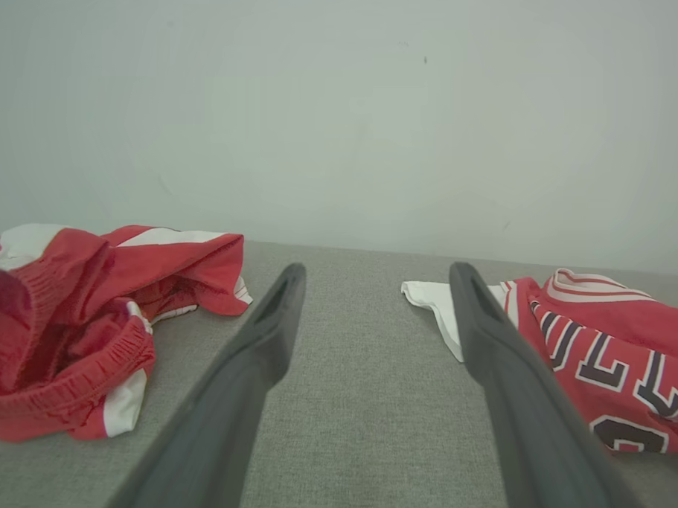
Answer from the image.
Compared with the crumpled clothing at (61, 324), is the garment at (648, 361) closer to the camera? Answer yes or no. Yes.
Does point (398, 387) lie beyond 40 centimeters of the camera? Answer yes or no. No.
